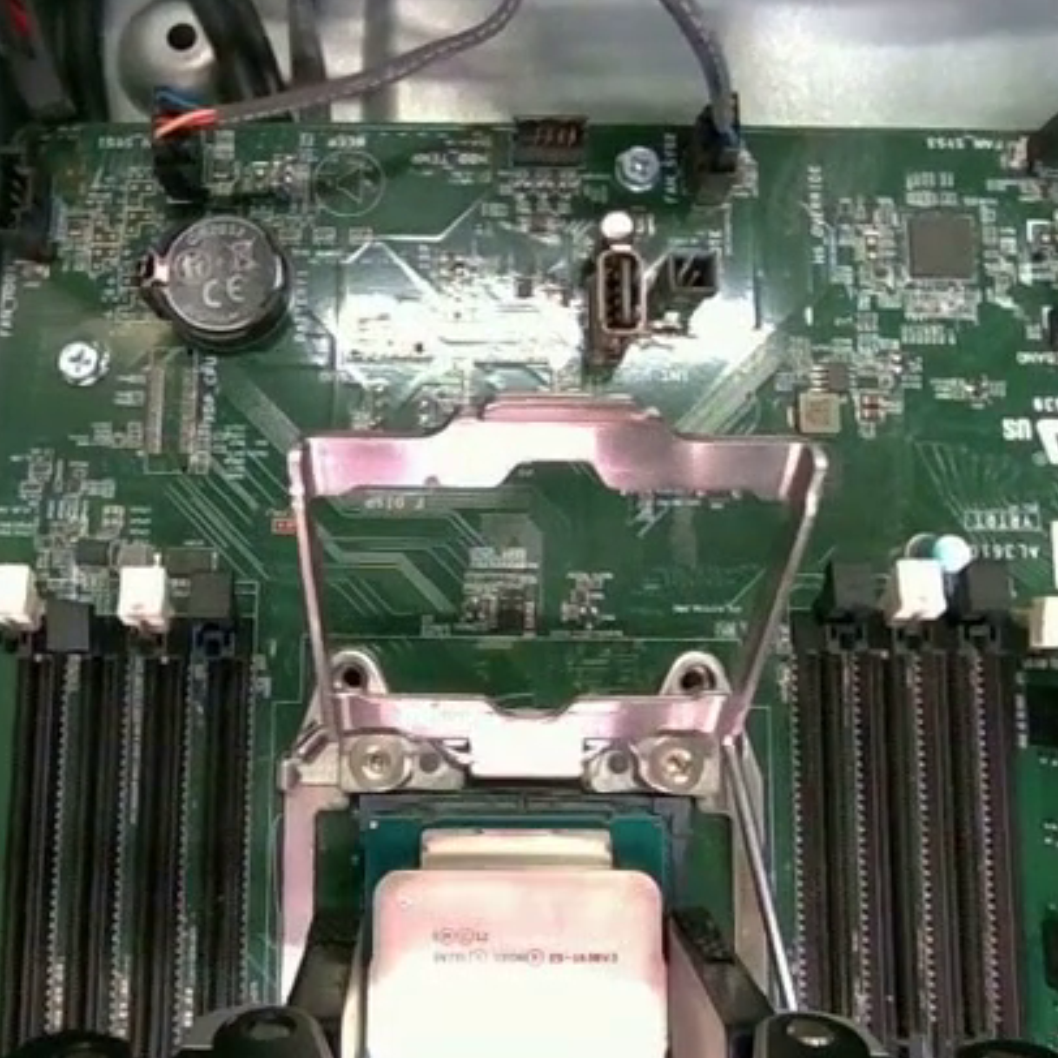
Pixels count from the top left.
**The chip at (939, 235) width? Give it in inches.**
roughly 0.5 in

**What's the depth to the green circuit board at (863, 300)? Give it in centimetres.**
I'd estimate 17.6 cm.

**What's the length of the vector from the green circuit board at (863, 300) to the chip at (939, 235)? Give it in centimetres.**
The distance is about 1.8 cm.

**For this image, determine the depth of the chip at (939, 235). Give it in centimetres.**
It's 17.7 cm away.

